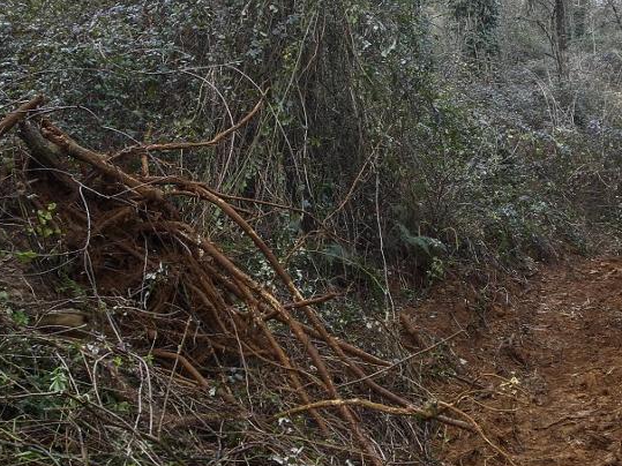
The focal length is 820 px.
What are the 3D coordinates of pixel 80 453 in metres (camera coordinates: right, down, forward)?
(-0.81, 0.78, 3.05)

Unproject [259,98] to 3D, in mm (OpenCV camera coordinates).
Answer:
(-383, -1023, 6216)

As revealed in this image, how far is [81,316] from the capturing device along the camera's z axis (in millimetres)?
3920

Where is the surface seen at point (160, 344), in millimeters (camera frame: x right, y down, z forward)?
(-731, 544, 4186)

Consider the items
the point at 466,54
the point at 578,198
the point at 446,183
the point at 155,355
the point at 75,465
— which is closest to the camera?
the point at 75,465

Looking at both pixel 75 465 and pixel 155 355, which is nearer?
pixel 75 465

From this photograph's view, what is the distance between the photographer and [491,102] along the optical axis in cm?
1169

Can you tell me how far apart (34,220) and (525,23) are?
15003 millimetres

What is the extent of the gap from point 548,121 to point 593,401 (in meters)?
7.91

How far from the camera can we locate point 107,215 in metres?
4.40

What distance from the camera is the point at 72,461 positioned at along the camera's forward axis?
9.88ft

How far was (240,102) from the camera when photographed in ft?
20.5

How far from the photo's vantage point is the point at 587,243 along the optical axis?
397 inches

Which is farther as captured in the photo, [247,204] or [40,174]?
[247,204]

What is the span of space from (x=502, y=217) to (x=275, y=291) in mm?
4254

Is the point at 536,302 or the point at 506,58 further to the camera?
the point at 506,58

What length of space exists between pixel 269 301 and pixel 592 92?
1120cm

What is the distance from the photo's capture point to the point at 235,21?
6.46 m

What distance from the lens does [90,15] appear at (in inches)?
294

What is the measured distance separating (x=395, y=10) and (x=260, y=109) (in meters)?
1.70

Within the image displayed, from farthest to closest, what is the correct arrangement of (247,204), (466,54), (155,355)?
(466,54) > (247,204) > (155,355)

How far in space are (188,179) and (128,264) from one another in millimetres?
672

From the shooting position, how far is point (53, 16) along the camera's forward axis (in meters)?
7.68
